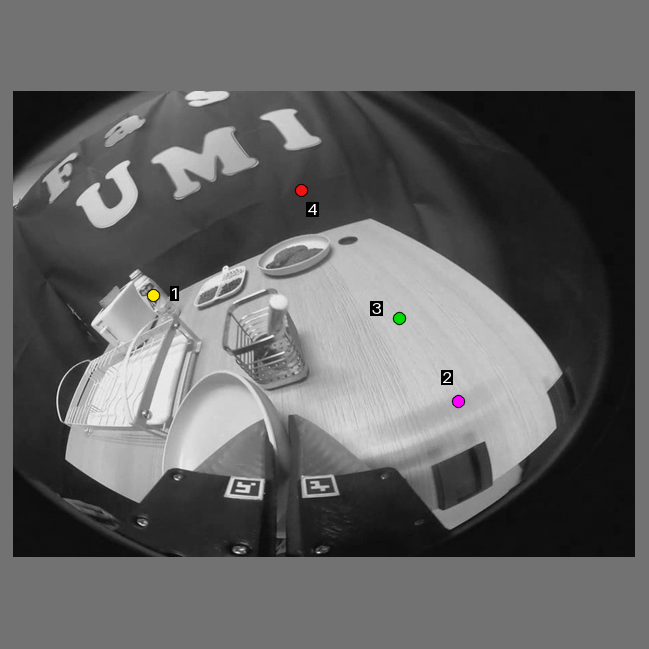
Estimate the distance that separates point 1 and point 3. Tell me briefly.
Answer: Close to 581 mm.
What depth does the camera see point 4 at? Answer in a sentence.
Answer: It's about 703 mm away.
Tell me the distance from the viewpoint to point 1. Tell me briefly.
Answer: Maybe 456 mm.
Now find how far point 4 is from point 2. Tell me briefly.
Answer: Around 876 mm, point to point.
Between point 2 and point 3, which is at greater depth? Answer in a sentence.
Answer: Point 3 sits farther back.
